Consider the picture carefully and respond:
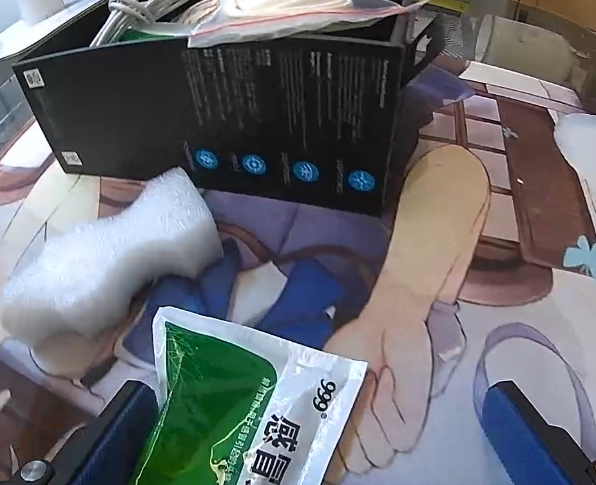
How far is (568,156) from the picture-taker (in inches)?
7.21

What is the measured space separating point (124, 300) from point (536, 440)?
0.132 metres

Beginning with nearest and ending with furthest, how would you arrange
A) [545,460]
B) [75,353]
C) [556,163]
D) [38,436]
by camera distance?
[545,460], [38,436], [75,353], [556,163]

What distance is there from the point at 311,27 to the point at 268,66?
0.020 m

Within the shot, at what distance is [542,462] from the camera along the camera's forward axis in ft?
0.212

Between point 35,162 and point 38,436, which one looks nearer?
point 38,436

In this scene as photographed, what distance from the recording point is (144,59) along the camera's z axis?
0.129 meters

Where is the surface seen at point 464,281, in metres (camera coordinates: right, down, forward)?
(0.062, 0.014, 0.137)

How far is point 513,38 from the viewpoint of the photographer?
30.9 cm

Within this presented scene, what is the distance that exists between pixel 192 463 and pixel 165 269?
6.9cm

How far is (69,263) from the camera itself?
0.401 feet

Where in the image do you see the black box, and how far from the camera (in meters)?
(250, 115), 0.137 meters

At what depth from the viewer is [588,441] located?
0.306 ft

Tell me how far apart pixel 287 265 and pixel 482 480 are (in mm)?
101

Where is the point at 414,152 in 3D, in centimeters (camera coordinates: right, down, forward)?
(5.6, -4.5, 18.5)

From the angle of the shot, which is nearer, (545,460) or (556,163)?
(545,460)

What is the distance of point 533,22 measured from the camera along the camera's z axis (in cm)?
41.2

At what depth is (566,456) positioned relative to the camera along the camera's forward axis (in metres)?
0.061
